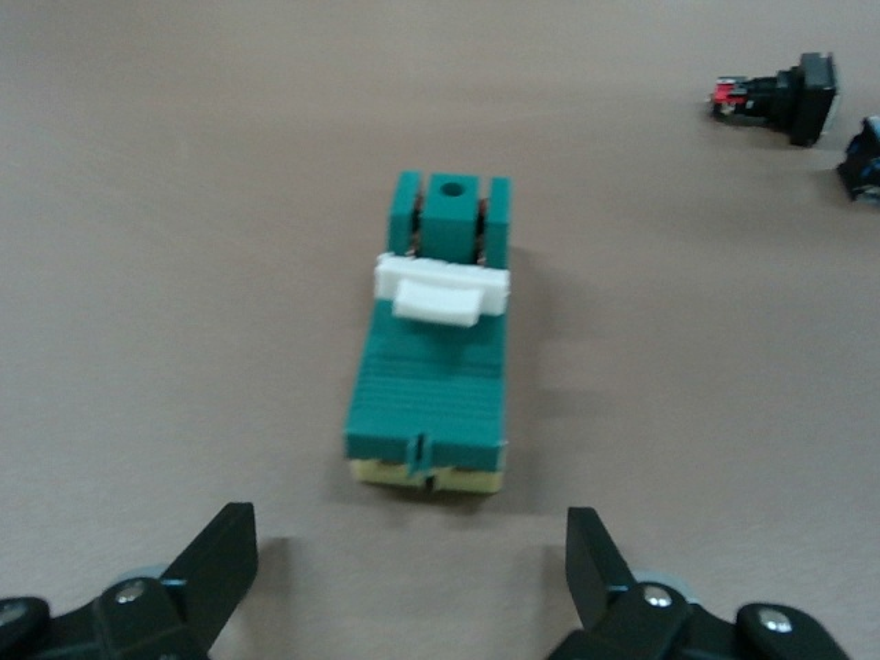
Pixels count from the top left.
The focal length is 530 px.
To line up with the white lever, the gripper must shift right.
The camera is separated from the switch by 15.4 cm.
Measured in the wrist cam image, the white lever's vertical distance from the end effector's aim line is 7.6 cm up.
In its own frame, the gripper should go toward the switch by 0.6 cm right and 5.2 cm up.
